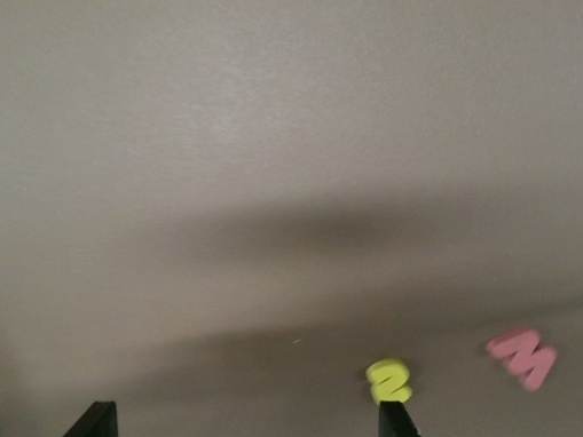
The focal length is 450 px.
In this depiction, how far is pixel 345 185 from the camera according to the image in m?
0.233

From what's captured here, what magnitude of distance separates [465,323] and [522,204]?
0.070 metres

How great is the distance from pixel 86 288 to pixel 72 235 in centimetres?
3.0

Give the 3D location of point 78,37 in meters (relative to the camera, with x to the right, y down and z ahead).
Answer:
(-0.107, -0.091, 0.222)

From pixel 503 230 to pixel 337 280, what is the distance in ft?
0.300

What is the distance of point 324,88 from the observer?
0.227 metres

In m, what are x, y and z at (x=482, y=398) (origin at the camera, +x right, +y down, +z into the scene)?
(0.109, 0.103, 0.249)

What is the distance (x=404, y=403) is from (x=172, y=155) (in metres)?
0.189

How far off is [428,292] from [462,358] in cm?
4.4

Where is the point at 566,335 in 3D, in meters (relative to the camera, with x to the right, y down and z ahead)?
(0.152, 0.065, 0.245)

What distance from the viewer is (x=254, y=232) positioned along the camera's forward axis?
236 mm

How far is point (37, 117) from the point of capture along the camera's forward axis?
22.7 centimetres

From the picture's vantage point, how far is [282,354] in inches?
9.63

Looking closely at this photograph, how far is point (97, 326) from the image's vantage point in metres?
0.241

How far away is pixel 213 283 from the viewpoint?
239 millimetres

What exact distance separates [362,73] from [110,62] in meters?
0.127

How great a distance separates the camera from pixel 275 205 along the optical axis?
23.4cm

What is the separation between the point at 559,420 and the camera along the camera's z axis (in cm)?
25.2
